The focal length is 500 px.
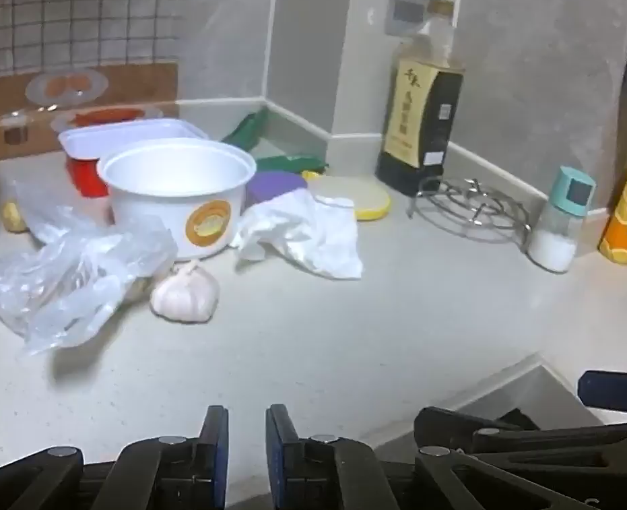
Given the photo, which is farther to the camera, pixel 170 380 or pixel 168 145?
pixel 168 145

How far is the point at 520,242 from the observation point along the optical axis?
61.6cm

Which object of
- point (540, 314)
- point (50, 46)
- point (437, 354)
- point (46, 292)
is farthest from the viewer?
point (50, 46)

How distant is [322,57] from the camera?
2.173 feet

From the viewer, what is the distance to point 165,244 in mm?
366

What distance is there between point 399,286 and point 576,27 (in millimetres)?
416

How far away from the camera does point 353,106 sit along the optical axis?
2.209 feet

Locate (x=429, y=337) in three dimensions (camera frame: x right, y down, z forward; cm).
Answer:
(9.9, 6.8, 41.7)

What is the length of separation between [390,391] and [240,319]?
131mm

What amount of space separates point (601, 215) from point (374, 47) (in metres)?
0.39

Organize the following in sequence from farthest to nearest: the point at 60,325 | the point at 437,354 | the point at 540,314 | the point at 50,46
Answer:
the point at 50,46, the point at 540,314, the point at 437,354, the point at 60,325

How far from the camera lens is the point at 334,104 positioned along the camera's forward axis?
0.66 metres

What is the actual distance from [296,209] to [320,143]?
221mm

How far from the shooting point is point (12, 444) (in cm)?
25.0

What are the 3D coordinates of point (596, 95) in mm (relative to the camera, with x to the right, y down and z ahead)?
(359, -202, 539)

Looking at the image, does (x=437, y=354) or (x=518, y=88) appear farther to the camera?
(x=518, y=88)

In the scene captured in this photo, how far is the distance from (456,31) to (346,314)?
1.671 feet

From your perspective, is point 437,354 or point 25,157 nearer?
point 437,354

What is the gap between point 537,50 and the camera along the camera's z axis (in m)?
0.59

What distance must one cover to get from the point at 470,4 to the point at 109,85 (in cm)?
54.2

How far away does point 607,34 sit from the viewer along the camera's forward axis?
0.50 meters

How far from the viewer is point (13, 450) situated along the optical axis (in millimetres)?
247

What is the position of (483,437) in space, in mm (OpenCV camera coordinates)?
(54, 55, 144)
